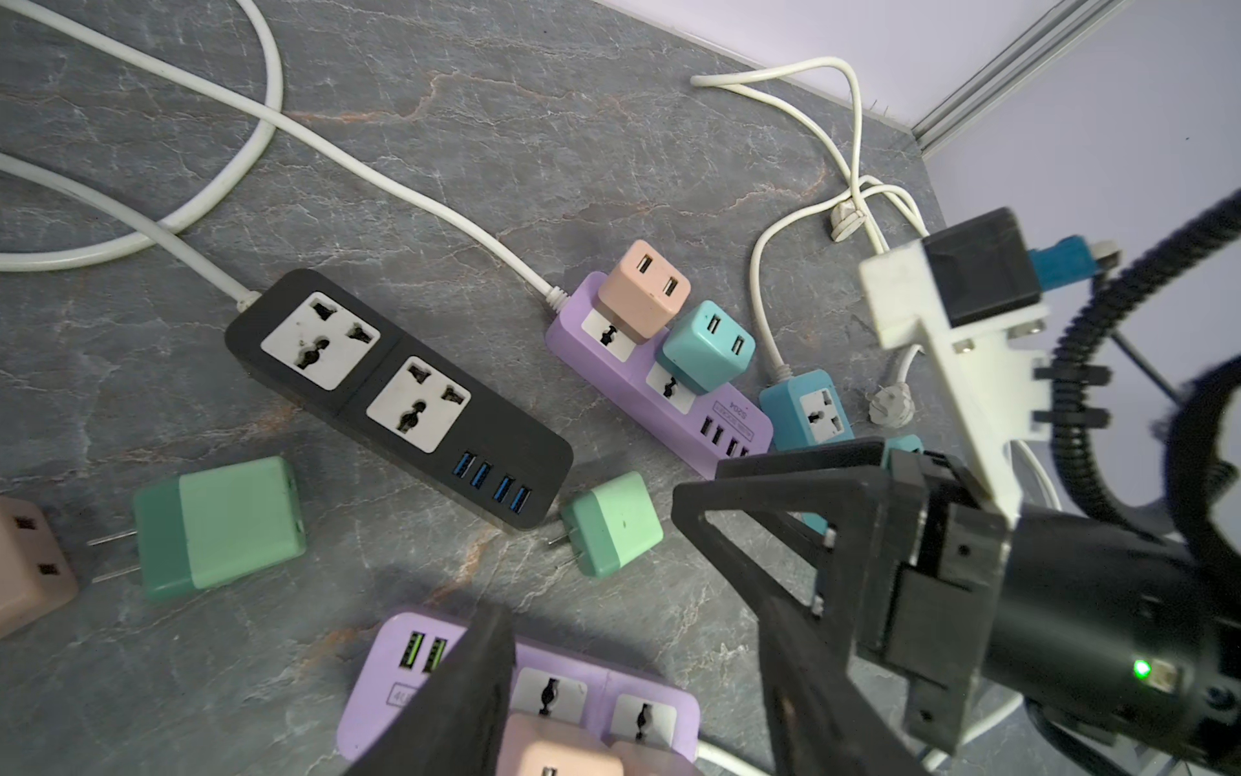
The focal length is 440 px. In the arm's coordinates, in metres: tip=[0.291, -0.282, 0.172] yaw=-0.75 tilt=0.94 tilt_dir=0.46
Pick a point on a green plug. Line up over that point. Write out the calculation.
Green plug: at (609, 518)
Spot straight below the gripper: (490, 598)
Offset right in the image ~ 0.053 m
Offset up in the image ~ 0.036 m
Image right, in the arm's axes = (cos(yaw), sin(yaw)) = (cos(-0.75), sin(-0.75)) = (0.732, -0.682)
Image up, in the arm's axes = (-sin(yaw), cos(yaw)) = (0.682, 0.732)
Move = offset right * image right + offset up * image up = 0.053 * (0.732, -0.682) + 0.036 * (0.682, 0.732) = (0.063, -0.010) m
Target = tip + move = (0.291, -0.282) + (0.063, -0.010) = (0.354, -0.292) m
Length of the move = sqrt(0.063**2 + (-0.010)**2) = 0.064 m
Lined up before moving (within 0.02 m)? 0.064 >= 0.02, so no
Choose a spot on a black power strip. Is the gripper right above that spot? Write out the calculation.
Black power strip: at (312, 343)
Spot straight below the gripper: (490, 598)
Offset right in the image ~ -0.095 m
Offset up in the image ~ 0.101 m
Image right, in the arm's axes = (cos(yaw), sin(yaw)) = (cos(-0.75), sin(-0.75)) = (0.732, -0.682)
Image up, in the arm's axes = (-sin(yaw), cos(yaw)) = (0.682, 0.732)
Move = offset right * image right + offset up * image up = -0.095 * (0.732, -0.682) + 0.101 * (0.682, 0.732) = (-0.001, 0.139) m
Target = tip + move = (0.291, -0.282) + (-0.001, 0.139) = (0.290, -0.143) m
Length of the move = sqrt((-0.001)**2 + 0.139**2) = 0.139 m
Lined up (within 0.02 m)? 0.139 >= 0.02, so no
